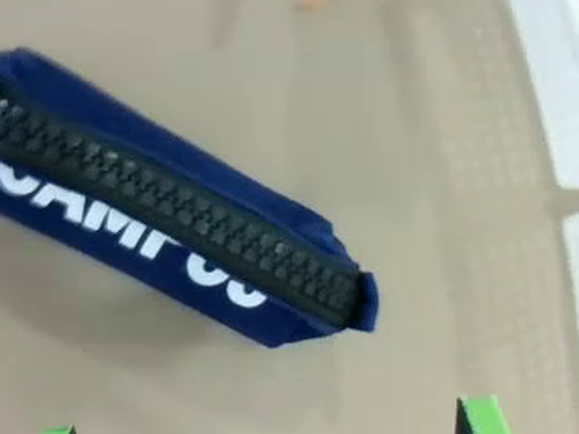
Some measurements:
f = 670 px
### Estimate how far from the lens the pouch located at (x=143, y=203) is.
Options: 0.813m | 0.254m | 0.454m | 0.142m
0.254m

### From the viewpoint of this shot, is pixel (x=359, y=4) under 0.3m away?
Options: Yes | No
No

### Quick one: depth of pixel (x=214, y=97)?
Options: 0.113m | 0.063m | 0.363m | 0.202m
0.363m

